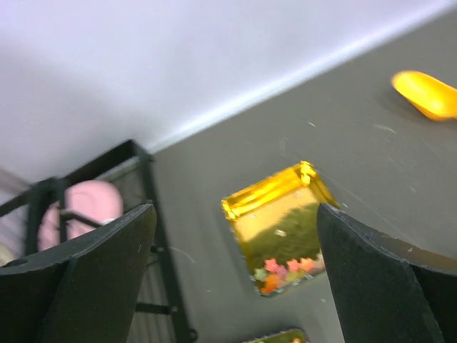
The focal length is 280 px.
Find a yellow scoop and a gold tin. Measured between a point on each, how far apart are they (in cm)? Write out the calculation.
Yellow scoop: pixel (433, 96), depth ≈ 48.7 cm
Gold tin: pixel (272, 214), depth ≈ 50.0 cm
Difference in the image plane ≈ 35.3 cm
Depth difference = 50.0 − 48.7 = 1.3 cm
Straight-line distance = √(difference in the image plane² + depth difference²) = √(35.3² + 1.3²) = 35.3 cm
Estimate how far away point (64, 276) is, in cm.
7.1
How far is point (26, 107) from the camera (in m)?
0.490
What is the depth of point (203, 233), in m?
0.518
